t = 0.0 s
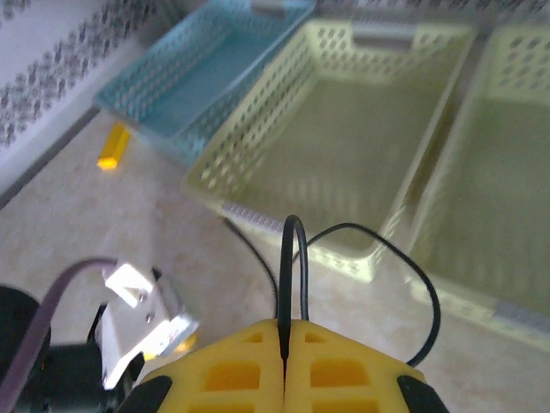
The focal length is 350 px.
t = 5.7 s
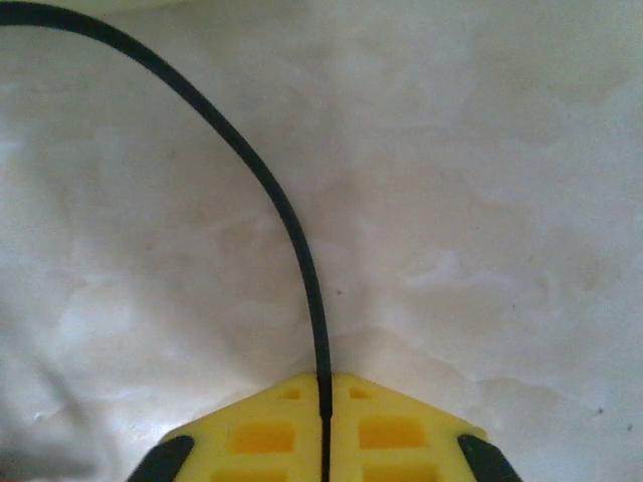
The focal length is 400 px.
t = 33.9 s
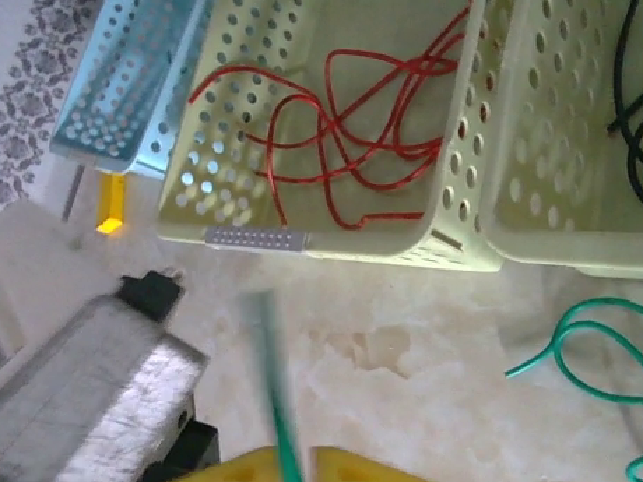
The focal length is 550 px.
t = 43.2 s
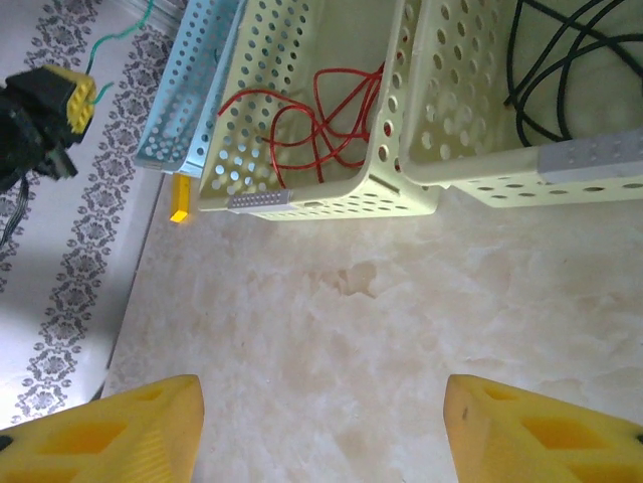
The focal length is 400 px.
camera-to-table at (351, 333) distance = 293 millimetres.
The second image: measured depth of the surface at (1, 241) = 93 millimetres.
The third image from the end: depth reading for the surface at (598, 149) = 86 millimetres.
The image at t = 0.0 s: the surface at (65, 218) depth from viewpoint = 507 millimetres.
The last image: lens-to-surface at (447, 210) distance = 260 millimetres.
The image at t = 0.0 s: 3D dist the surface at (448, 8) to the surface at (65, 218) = 615 millimetres.
